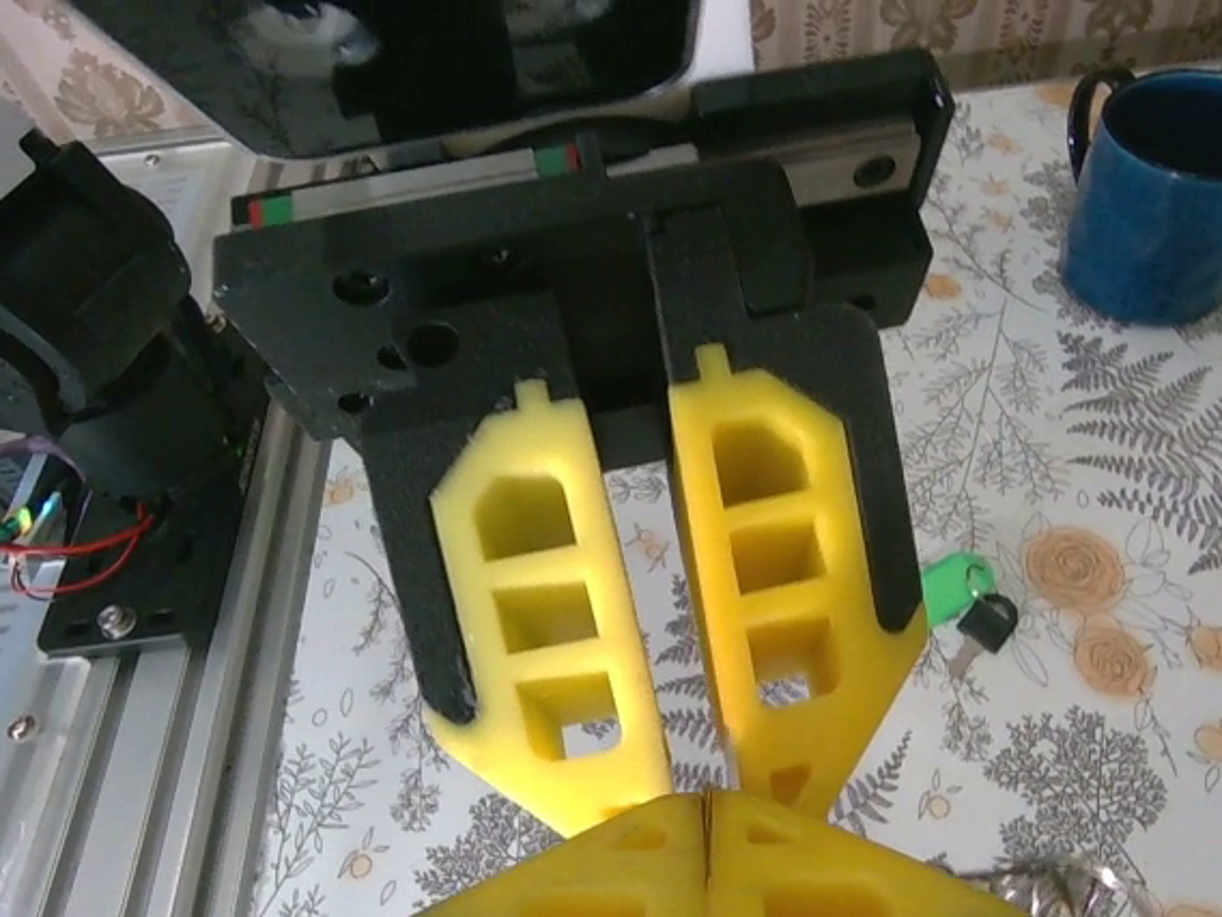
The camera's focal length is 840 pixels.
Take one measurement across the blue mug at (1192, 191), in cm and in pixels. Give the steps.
Real size ≈ 11.6 cm
Edge pixels: (1186, 323), (1199, 69)
Size in the image = √((1199 − 1186)² + (323 − 69)²) = 254 px
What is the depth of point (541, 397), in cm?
10.5
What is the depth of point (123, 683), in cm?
34.1
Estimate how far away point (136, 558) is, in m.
0.36
